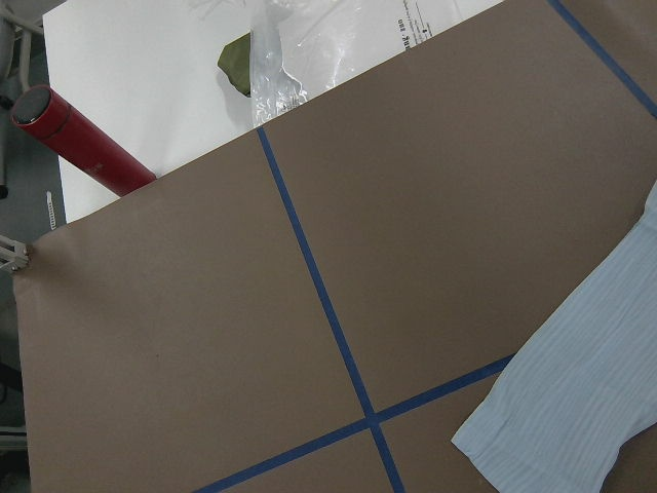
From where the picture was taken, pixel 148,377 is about 55.3 cm away.
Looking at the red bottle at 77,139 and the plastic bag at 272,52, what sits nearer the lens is the red bottle.
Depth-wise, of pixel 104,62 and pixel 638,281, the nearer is pixel 638,281.
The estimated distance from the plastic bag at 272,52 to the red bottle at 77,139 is 32.2 cm.
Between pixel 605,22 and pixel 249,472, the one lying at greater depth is pixel 605,22.
